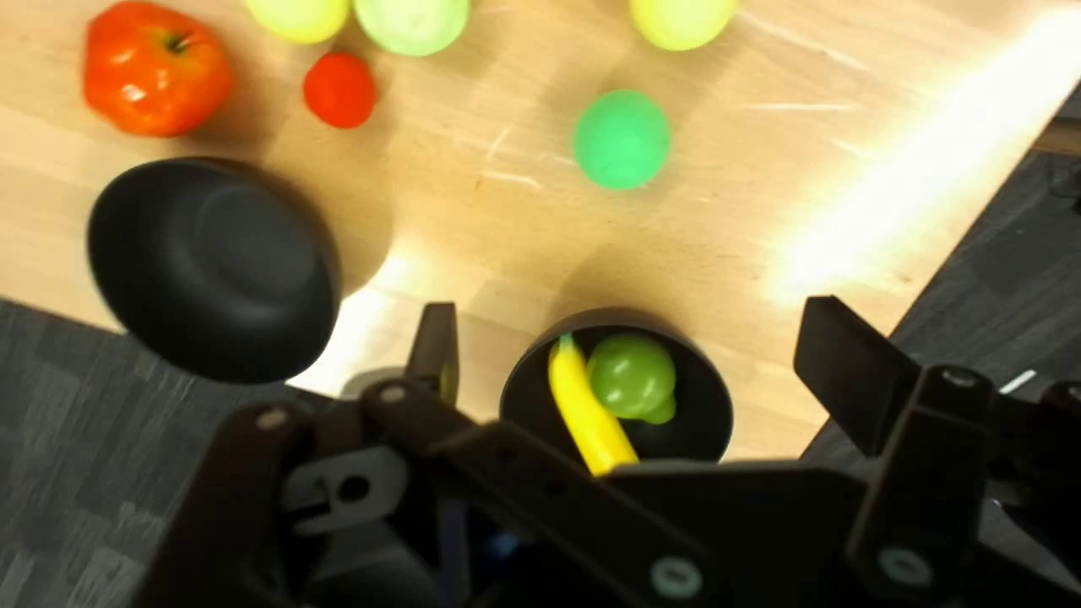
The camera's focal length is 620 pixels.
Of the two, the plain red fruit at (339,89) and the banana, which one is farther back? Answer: The banana
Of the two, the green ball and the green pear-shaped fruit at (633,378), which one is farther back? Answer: The green pear-shaped fruit
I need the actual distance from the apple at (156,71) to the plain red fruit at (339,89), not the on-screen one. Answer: ~10.6cm
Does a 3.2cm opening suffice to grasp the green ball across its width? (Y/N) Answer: N
